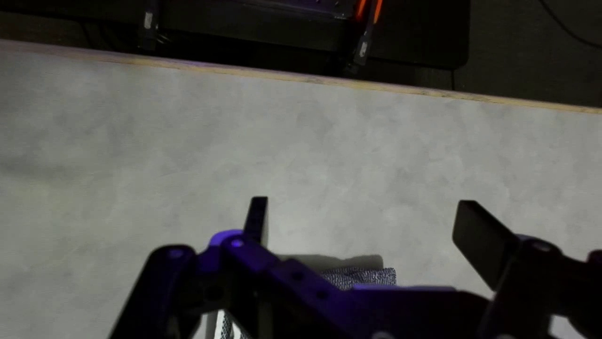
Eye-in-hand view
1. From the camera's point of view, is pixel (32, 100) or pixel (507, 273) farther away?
pixel (32, 100)
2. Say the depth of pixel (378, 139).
17.4 in
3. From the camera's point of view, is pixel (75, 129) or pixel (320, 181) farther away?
pixel (320, 181)
